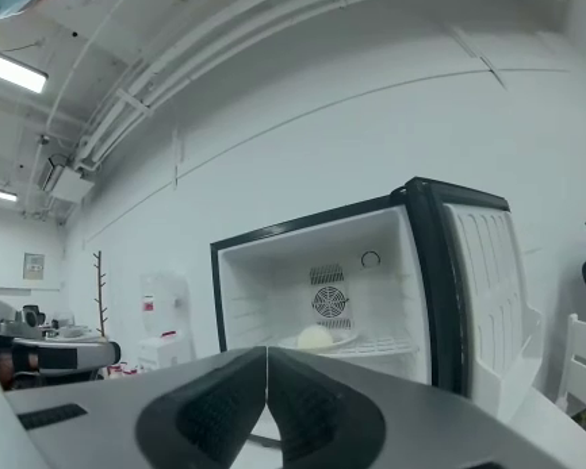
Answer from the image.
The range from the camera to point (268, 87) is 1.33 m.
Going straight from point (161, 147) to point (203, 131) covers 0.59 m.
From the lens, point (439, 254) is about 0.25 m away.
